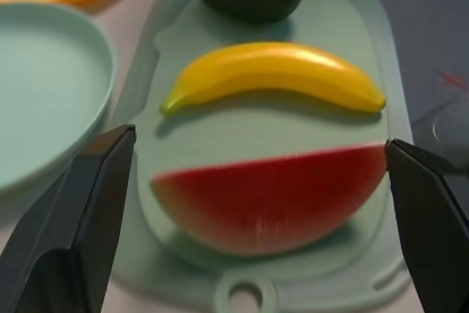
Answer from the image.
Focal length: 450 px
How far does the watermelon lie from the point of view of this shot? Report lengths in cm. Roughly is fine.
22 centimeters
Work out how long the watermelon is. Report lengths in cm. Roughly is fine.
10 centimeters
Q: distance between the watermelon at (264, 206) and the banana at (266, 65)? Report lengths in cm. Roughly is fine.
14 centimeters
